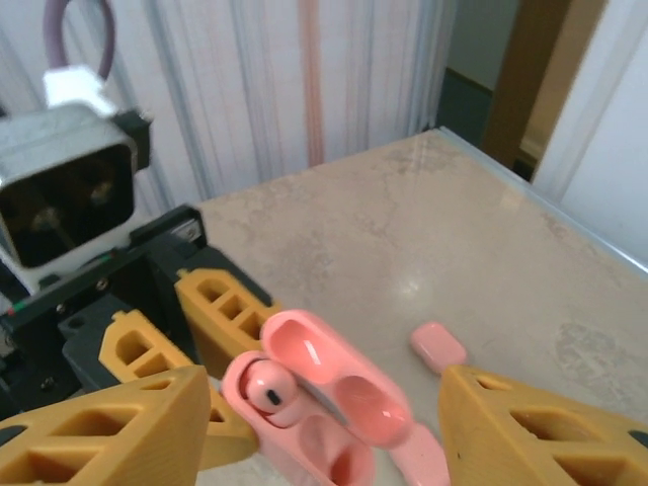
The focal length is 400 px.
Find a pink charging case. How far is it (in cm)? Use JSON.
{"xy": [314, 451], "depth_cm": 13.0}
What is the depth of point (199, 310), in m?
0.153
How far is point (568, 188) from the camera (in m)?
0.694
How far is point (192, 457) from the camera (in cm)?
8.5
